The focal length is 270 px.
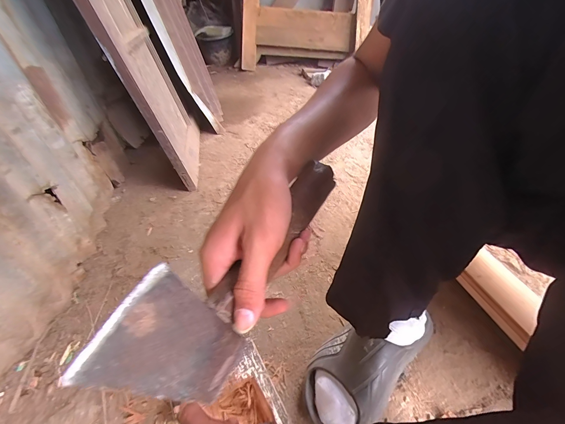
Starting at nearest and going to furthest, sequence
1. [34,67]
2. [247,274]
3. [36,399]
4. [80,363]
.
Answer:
[80,363] → [247,274] → [36,399] → [34,67]

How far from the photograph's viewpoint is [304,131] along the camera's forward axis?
27.8 cm

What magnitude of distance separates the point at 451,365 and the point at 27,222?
78.5 cm

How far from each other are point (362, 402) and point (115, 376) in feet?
1.159

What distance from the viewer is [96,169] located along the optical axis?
759 millimetres

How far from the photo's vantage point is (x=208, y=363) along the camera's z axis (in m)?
0.191

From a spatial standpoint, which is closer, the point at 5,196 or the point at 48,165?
the point at 5,196

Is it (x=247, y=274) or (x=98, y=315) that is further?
(x=98, y=315)

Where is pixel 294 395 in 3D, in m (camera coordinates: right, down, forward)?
(0.019, 0.292, 0.436)

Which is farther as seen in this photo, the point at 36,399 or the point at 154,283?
the point at 36,399

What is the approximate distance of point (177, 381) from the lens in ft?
0.571

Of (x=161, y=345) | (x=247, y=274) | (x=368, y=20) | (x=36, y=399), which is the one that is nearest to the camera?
(x=161, y=345)

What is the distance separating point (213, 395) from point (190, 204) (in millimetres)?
656

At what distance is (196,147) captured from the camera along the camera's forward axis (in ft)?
3.464

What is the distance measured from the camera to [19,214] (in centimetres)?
48.2

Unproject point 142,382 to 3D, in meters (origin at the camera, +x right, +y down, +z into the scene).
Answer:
(-0.080, 0.097, 0.156)

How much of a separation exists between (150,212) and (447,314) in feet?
2.502

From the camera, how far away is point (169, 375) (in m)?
0.169

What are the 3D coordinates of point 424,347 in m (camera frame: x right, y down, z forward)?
(0.250, 0.239, 0.485)

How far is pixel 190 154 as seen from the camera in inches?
37.99

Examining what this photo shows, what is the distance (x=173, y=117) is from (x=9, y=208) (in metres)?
0.554

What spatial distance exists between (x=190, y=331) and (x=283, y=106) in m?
1.354

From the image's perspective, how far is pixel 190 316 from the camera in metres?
0.177
